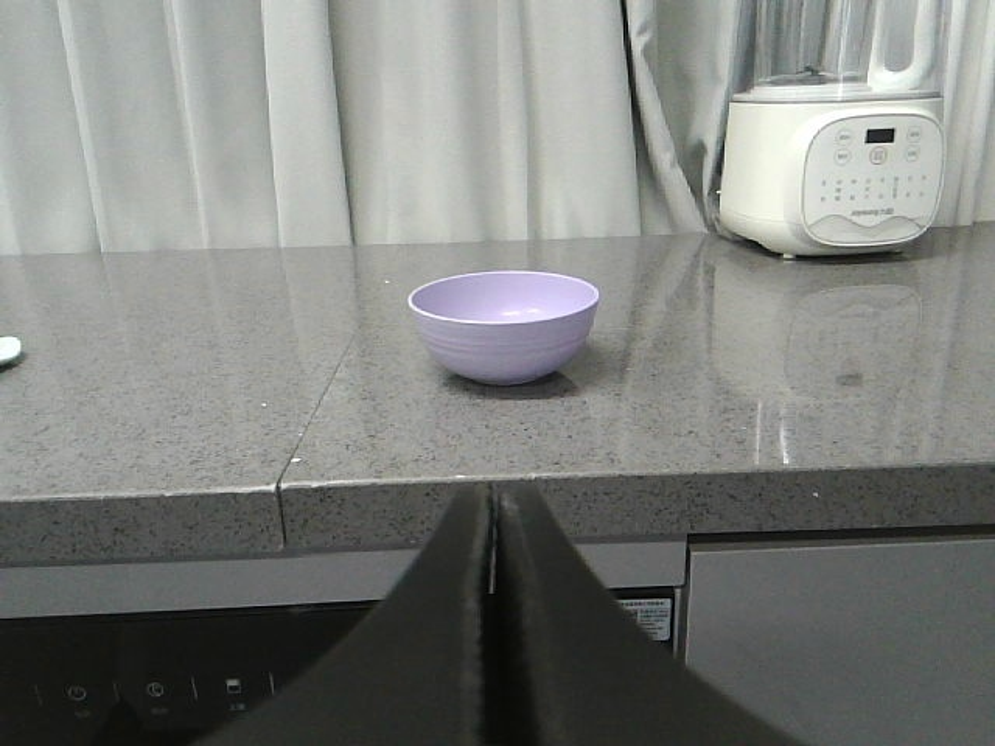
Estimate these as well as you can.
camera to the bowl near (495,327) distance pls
Around 18.9 in
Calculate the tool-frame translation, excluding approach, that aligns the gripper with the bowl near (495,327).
Right by 0.1 in and down by 3.5 in
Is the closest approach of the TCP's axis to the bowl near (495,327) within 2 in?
No
